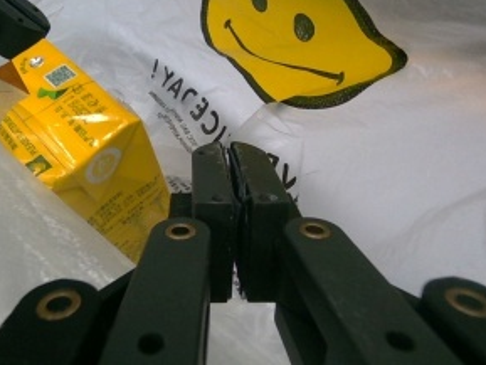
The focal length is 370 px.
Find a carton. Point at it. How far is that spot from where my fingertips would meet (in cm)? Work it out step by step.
Where the fingertips would meet: at (233, 184), depth ≈ 11.2 cm
Carton: at (76, 138), depth ≈ 11.8 cm
Forward = object depth - fingertip depth = 11.8 - 11.2 = 0.6 cm
Right of the fingertips ≈ -5.0 cm
Down from the fingertips ≈ -1.4 cm
Straight-line distance = √(forward² + right² + down²) = √(0.6² + (-5.0)² + (-1.4)²) = 5.2 cm
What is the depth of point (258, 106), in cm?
24.1
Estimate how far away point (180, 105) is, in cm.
26.5
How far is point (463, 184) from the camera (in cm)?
21.1
